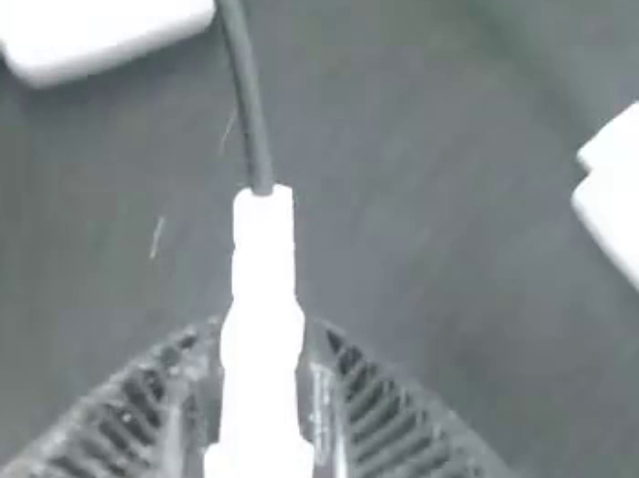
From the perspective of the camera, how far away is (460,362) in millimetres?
220

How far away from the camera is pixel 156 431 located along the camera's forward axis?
10.3cm

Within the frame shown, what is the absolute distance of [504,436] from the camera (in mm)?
221

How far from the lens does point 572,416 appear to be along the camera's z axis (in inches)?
8.85

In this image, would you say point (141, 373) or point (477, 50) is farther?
point (477, 50)

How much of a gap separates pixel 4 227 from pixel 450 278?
0.113 metres

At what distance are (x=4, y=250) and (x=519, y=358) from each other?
0.135m

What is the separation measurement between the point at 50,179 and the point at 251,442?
4.34 inches

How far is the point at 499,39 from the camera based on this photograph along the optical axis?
22.4 centimetres

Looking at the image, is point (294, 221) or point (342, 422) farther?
point (294, 221)

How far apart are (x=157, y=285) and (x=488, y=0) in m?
0.115

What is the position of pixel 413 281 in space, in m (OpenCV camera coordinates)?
(0.025, 0.011, 0.218)

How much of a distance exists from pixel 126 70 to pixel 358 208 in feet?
0.224

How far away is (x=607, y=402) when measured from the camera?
227 mm

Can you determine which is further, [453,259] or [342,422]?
[453,259]

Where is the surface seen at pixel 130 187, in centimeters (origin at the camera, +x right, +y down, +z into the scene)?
(-4.7, -1.3, 20.5)

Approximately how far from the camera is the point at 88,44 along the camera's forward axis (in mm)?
199

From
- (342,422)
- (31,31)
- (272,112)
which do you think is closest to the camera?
(342,422)

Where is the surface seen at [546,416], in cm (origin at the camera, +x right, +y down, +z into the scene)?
(6.1, 4.8, 22.3)

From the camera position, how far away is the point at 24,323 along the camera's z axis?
0.201m

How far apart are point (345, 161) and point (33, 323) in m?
0.088

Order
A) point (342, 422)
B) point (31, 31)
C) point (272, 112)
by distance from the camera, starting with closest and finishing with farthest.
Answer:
point (342, 422) → point (31, 31) → point (272, 112)

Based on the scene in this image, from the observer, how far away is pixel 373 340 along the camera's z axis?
216mm
